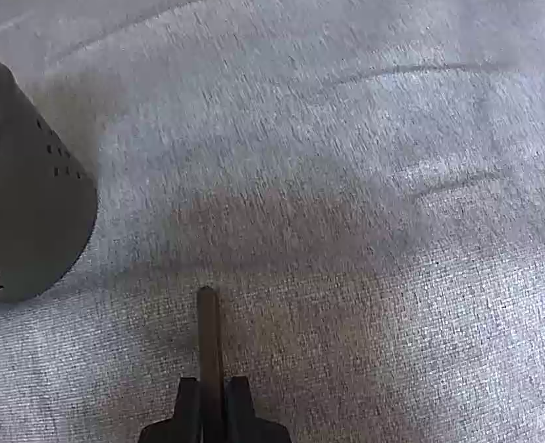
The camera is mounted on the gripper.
[request] For my depth test, please say which of the point at 363,186 and the point at 114,352 is the farther object. Answer in a sentence.
[reply] Depth comparison of the point at 363,186 and the point at 114,352: the farther is the point at 363,186.
[request] Figure out the depth difference between the point at 258,173 and the closer point at 24,185
Answer in a sentence.
[reply] Subtracting the depth of the point at 24,185 from that of the point at 258,173 gives 4.7 cm.
[request] How long would a straight line from the point at 258,173 to the point at 352,214 be? Answer in a sentence.
[reply] Between the point at 258,173 and the point at 352,214, the distance is 4.4 cm.
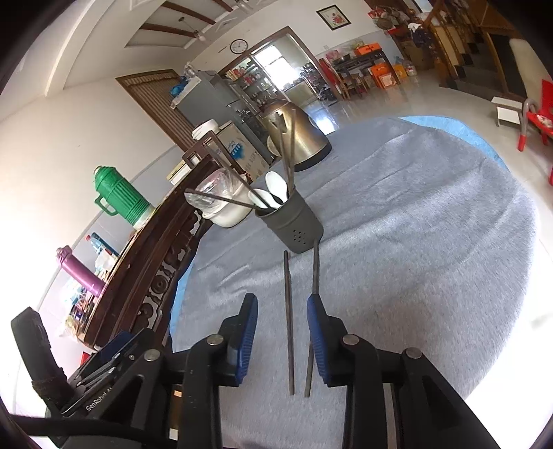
[request] For my depth test, please say which of the point at 193,266 and the point at 279,101 is the farther object. Answer in a sentence.
[reply] Depth comparison of the point at 193,266 and the point at 279,101: the farther is the point at 193,266.
[request] Figure out the depth difference between the point at 369,86 and the closer point at 323,360
Answer in a sentence.
[reply] Subtracting the depth of the point at 323,360 from that of the point at 369,86 gives 292.9 cm.
[request] How long would a straight line from the point at 279,101 to the point at 137,293 be? Answer in a sentence.
[reply] Between the point at 279,101 and the point at 137,293, the distance is 67.0 cm.
